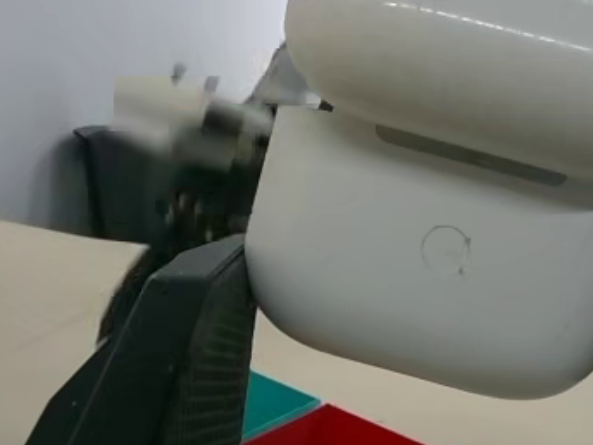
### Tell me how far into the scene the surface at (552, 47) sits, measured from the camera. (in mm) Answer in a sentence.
The depth of the surface at (552, 47) is 73 millimeters.

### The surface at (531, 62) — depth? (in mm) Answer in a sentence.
Along the camera's viewing axis, the surface at (531, 62) is 73 millimeters out.

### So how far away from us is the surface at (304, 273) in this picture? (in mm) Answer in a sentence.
Seen from the camera, the surface at (304, 273) lies at a depth of 90 millimeters.

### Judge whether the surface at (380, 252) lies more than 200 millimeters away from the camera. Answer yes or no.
No

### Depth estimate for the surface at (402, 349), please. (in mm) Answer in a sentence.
The photo places the surface at (402, 349) at a depth of 89 millimeters.

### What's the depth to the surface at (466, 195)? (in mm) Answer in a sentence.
In camera coordinates, the surface at (466, 195) has a depth of 86 millimeters.

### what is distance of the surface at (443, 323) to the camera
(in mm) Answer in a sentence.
In camera coordinates, the surface at (443, 323) has a depth of 86 millimeters.

